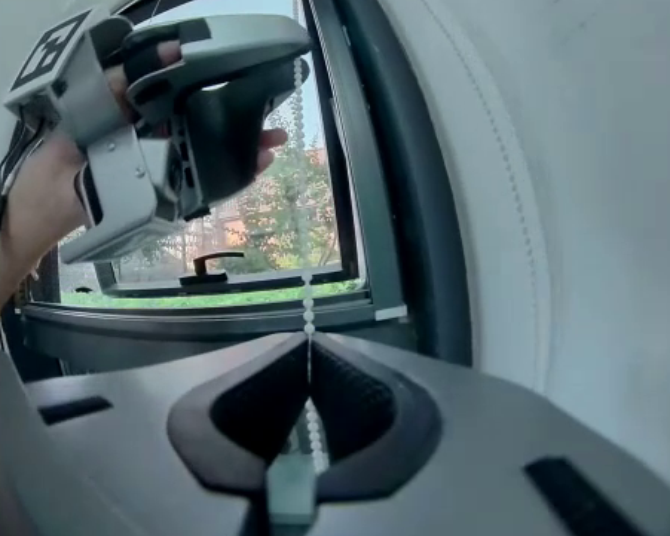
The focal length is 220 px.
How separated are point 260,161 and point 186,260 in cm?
44.3

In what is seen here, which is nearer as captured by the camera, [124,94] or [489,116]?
[124,94]

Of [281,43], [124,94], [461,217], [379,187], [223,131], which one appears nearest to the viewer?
[124,94]

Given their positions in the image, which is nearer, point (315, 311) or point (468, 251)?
point (468, 251)

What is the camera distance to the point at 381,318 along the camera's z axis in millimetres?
225

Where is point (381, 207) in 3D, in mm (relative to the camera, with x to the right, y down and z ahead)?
(47, -60, 217)

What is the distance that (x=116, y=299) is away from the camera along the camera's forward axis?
1.499ft

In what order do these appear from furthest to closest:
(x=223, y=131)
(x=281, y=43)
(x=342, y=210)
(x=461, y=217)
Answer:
1. (x=342, y=210)
2. (x=461, y=217)
3. (x=223, y=131)
4. (x=281, y=43)

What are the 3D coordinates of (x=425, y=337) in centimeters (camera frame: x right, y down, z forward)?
(8.9, 7.1, 21.9)

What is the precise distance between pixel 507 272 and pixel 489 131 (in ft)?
0.32

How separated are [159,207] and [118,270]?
64.3 centimetres

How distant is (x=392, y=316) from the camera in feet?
0.74

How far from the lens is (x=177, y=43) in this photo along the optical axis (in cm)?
5.9

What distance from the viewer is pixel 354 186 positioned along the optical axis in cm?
21.6

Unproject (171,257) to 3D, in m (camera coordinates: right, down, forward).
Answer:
(-0.387, -0.011, 0.458)

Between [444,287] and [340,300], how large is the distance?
4.16 inches

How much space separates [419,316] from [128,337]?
35.6 centimetres

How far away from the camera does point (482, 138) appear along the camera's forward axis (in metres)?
0.13

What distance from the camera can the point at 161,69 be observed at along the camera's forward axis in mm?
62

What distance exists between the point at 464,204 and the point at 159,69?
0.748ft

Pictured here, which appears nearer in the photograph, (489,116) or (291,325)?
(489,116)

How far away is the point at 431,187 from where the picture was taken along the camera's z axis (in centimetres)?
18.3

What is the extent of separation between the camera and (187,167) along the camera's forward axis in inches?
4.34
